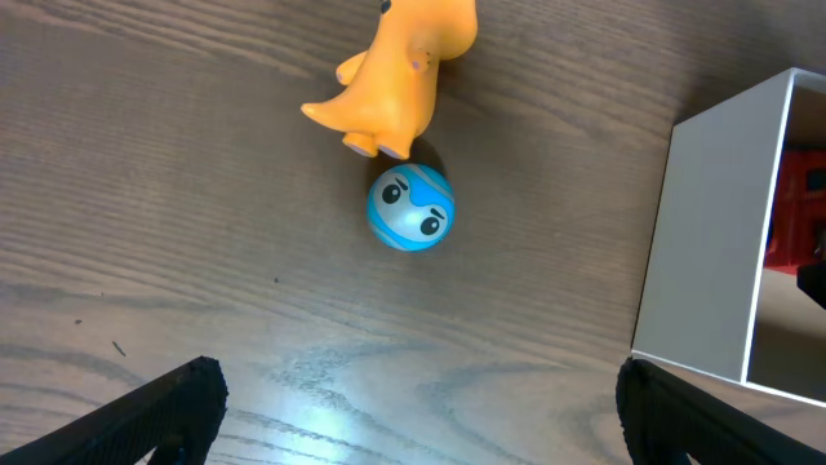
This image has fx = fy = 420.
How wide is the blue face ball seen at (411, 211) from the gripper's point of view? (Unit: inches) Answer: 2.1 in
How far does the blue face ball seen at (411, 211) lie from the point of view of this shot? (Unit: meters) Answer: 0.256 m
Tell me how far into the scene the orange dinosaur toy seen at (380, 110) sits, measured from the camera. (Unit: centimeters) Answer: 26.3 cm
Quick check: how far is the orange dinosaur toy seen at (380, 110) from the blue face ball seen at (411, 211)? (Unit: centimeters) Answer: 6.7 cm
